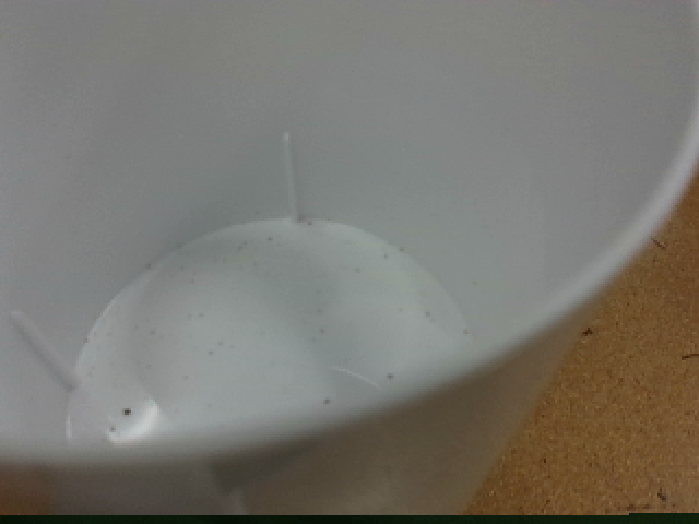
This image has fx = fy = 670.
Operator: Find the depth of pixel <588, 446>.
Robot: Somewhere near 41.2 cm.
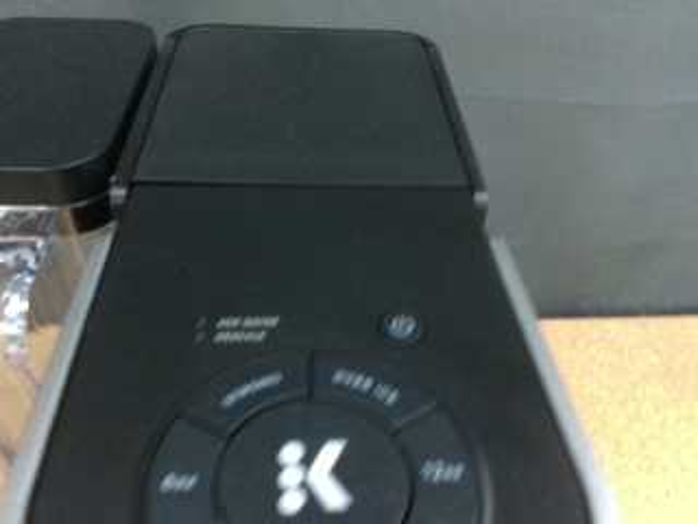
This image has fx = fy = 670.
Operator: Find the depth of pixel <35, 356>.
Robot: Somewhere near 22.2 cm.
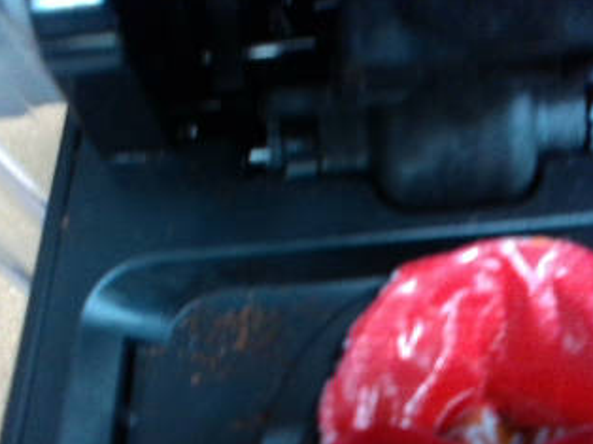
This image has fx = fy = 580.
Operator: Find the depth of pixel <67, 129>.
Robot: Somewhere near 9.3 cm.
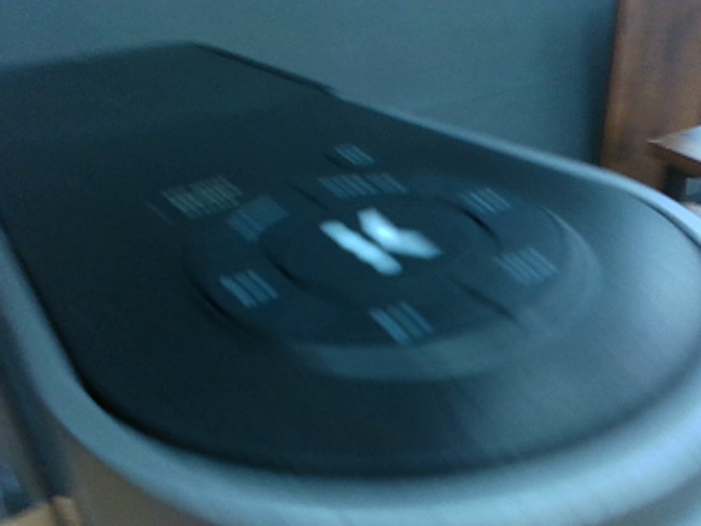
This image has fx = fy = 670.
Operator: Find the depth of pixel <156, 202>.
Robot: Somewhere near 14.3 cm.
